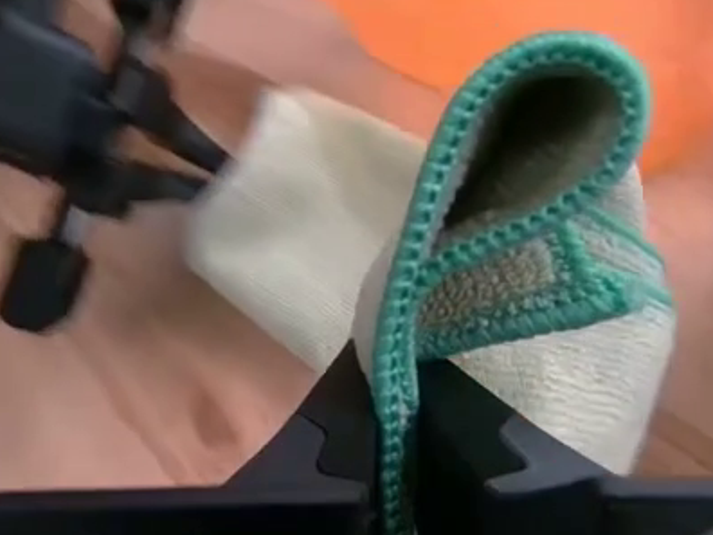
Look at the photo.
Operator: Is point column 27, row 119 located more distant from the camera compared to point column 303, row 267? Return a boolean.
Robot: False
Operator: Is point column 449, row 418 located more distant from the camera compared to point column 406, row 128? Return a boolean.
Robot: False
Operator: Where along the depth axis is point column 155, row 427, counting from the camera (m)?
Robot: 0.270 m.
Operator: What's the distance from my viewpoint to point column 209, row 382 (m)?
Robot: 0.268 m.
